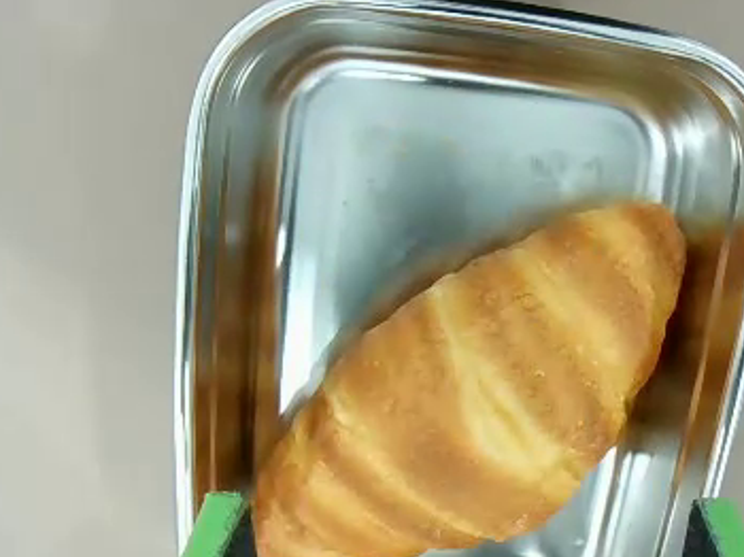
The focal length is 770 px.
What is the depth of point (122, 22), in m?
0.189
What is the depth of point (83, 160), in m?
0.198
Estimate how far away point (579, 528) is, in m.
0.231
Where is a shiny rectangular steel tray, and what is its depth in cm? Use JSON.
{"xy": [381, 132], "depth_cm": 20.1}
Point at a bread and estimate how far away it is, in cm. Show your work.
Pixel: (466, 417)
Opposite edges: (406, 302), (552, 514)
Size in pixels = sqrt((552 - 406)^2 + (514 - 302)^2) = 257 px
Actual size ≈ 6.4 cm
Distance from the camera = focal length * actual size / size in pixels = 770 * 6.4 / 257 = 19.2 cm
